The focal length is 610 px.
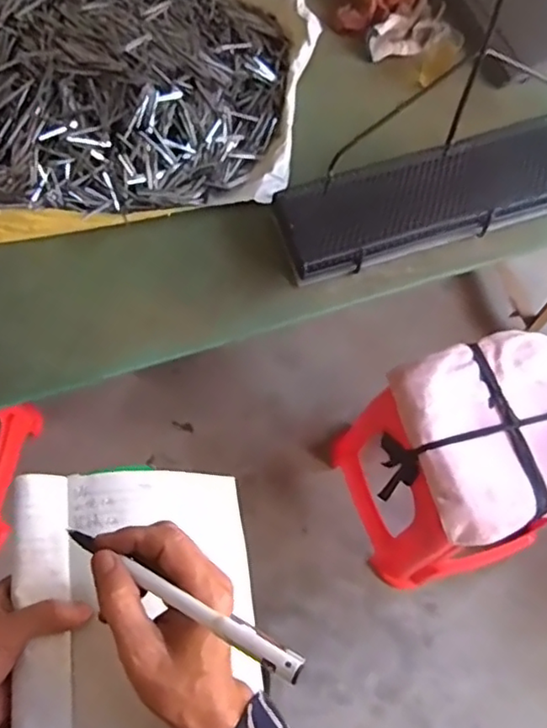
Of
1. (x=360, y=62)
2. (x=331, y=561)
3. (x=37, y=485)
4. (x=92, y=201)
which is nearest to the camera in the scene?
(x=37, y=485)

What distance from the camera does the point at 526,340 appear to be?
110.8 centimetres

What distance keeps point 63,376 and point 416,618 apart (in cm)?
94.9

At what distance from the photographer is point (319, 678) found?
1280 millimetres

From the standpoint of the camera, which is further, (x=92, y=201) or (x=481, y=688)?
(x=481, y=688)

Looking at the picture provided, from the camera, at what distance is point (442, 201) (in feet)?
3.673

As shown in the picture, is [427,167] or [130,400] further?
[130,400]

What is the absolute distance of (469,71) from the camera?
0.952 m

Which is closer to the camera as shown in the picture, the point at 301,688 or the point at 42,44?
the point at 42,44

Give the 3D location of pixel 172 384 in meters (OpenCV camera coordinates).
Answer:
(-0.260, 0.055, 1.555)

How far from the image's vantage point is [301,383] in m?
1.612

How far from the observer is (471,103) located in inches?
43.63

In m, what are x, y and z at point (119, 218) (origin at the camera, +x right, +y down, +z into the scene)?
(-0.252, -0.236, 1.016)

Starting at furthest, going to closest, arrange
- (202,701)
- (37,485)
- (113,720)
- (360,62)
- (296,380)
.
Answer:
(296,380)
(360,62)
(37,485)
(113,720)
(202,701)

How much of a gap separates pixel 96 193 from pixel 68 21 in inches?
11.72

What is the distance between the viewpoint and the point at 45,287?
3.319 ft

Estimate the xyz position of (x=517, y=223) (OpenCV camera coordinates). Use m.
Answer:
(0.401, -0.229, 1.046)

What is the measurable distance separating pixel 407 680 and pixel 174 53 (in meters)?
1.317

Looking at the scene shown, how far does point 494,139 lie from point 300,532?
0.931m

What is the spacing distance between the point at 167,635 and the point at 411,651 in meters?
1.183

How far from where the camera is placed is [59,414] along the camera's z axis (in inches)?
58.82

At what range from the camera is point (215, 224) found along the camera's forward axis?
3.380ft

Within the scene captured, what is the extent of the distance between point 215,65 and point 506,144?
0.512 m
